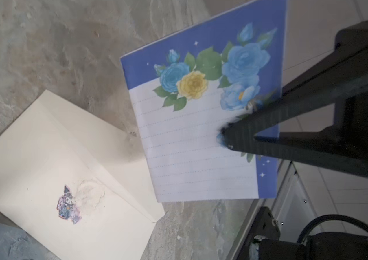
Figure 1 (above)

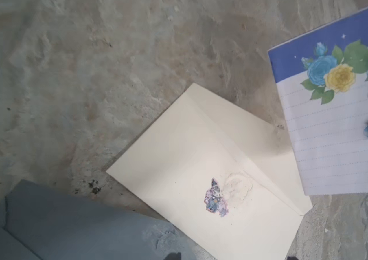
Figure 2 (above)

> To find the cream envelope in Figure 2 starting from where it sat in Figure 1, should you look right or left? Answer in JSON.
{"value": "right"}
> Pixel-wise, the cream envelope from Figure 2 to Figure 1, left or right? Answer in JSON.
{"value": "left"}
